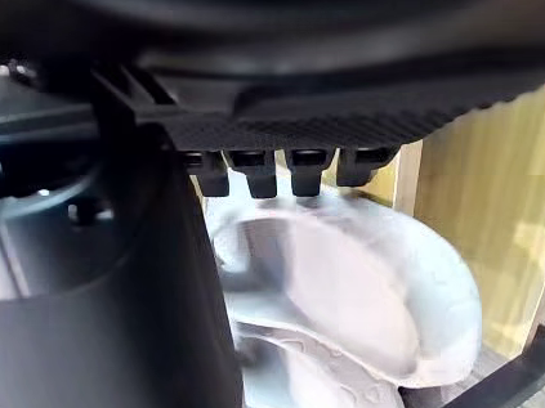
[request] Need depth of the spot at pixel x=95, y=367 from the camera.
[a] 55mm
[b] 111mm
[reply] a
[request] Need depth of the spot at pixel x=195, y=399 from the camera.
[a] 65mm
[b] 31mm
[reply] a
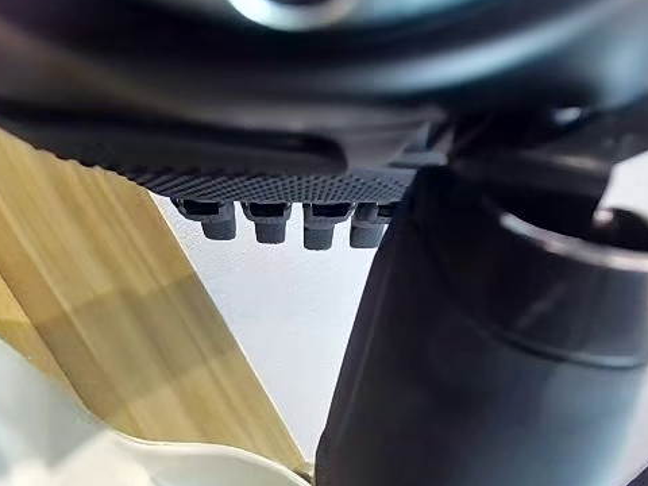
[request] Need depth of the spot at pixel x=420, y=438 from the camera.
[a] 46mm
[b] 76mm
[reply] a
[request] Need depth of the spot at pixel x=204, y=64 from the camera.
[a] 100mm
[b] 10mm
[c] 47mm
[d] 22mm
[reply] c
